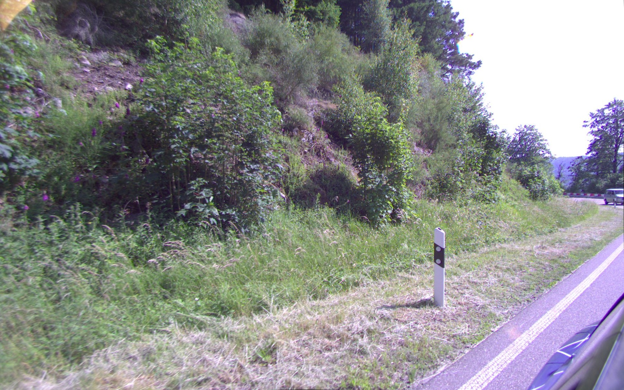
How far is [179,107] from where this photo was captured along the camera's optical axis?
6200mm

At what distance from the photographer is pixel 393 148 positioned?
884cm

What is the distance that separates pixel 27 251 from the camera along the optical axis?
4.12m

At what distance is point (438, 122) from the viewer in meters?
15.5

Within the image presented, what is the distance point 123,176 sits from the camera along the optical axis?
210 inches

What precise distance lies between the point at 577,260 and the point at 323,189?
6.05 metres

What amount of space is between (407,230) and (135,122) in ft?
19.7

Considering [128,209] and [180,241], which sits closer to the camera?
[180,241]

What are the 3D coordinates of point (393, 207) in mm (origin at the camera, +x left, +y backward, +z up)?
(-2493, -9432, -470)

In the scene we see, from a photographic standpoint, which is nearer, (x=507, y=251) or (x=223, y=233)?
(x=223, y=233)

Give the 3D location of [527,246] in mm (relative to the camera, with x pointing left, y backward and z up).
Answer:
(-5664, -8313, -1379)

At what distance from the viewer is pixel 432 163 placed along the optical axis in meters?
12.9

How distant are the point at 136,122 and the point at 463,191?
37.0 ft

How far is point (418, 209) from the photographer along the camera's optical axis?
10.0 metres

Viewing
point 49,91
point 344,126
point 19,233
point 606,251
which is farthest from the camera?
point 344,126

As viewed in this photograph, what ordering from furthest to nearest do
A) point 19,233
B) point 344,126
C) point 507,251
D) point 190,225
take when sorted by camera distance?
point 344,126, point 507,251, point 190,225, point 19,233

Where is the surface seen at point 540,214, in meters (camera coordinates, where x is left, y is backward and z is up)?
(-10.21, -14.14, -0.99)

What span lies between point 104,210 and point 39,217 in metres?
0.84

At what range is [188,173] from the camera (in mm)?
6448

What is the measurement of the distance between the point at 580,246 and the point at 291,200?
7.97 meters

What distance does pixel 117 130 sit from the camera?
6576 mm

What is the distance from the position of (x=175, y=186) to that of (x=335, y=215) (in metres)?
3.77

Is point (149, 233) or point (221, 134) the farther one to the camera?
point (221, 134)
